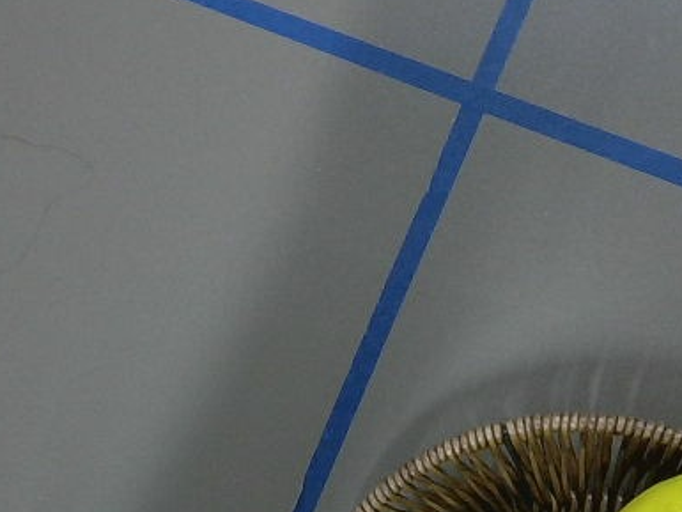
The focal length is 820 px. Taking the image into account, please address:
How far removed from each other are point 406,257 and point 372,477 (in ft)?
0.315

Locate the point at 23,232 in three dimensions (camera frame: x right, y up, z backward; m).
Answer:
(-0.150, 0.011, -0.396)

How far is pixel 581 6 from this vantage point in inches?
13.10

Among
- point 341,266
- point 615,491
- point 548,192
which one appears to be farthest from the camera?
point 341,266

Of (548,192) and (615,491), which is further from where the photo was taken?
(548,192)

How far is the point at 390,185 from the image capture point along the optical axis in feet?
1.152

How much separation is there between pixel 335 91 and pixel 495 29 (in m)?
0.072

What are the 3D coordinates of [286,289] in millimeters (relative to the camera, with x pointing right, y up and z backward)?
(-24, -15, -362)

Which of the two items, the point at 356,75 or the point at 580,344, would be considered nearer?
the point at 580,344

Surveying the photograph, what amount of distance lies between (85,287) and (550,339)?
213 millimetres

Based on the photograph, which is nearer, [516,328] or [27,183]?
[516,328]

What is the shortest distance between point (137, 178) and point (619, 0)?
0.728 ft

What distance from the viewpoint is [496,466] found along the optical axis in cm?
30.8

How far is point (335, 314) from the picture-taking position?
0.355 meters

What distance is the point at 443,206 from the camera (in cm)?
34.5

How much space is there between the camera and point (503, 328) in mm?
336

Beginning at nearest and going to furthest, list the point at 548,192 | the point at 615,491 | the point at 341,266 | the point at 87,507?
the point at 615,491 → the point at 548,192 → the point at 341,266 → the point at 87,507

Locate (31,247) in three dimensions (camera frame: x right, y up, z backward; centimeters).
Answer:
(-14.7, 0.4, -39.5)

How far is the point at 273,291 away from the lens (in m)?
0.363

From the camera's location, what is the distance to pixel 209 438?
1.209ft

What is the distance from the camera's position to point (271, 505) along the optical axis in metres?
0.360

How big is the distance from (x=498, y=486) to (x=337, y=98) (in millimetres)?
176

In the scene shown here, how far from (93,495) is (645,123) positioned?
0.969 feet
